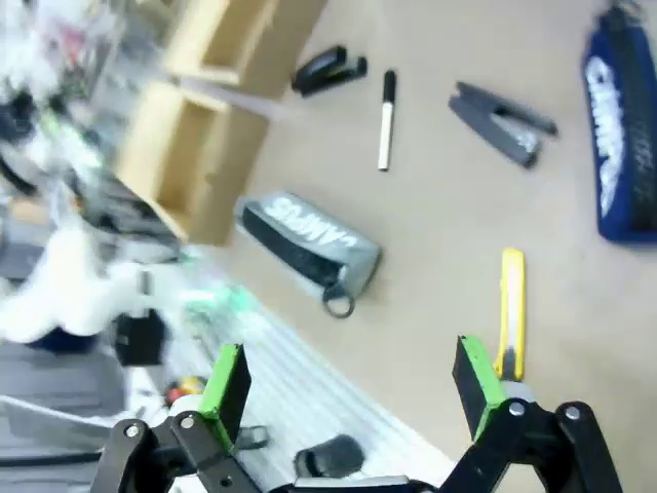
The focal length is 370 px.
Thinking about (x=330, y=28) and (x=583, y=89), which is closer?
(x=583, y=89)

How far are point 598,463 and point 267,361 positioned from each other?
0.776 metres

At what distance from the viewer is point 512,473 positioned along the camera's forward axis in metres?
0.329

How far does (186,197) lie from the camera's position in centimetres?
75.7

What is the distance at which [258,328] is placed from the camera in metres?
0.820

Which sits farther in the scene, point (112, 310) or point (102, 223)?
point (102, 223)

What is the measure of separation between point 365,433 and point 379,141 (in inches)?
19.28

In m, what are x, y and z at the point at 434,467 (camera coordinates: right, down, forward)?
(0.168, 0.339, 0.511)

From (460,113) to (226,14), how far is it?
1.761ft

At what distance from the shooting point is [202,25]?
65.9 cm

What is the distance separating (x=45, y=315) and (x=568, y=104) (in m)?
0.952

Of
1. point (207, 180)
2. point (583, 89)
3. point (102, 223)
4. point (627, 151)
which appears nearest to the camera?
point (627, 151)

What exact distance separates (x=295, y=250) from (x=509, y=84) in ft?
1.053

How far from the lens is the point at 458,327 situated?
387 millimetres

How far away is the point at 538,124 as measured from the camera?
0.326 meters

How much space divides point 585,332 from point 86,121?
243.9 cm

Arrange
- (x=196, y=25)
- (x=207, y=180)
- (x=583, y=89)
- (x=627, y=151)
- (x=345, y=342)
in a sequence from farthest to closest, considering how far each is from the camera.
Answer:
(x=196, y=25), (x=207, y=180), (x=345, y=342), (x=583, y=89), (x=627, y=151)

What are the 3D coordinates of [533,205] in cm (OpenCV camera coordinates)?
(20.9, -4.9, 34.2)

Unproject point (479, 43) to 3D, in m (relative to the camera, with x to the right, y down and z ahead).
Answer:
(0.185, -0.258, 0.383)

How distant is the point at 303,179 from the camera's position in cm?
55.6

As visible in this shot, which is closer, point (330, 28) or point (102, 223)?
point (330, 28)

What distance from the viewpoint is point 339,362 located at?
1.603ft

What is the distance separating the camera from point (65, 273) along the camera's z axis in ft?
2.193
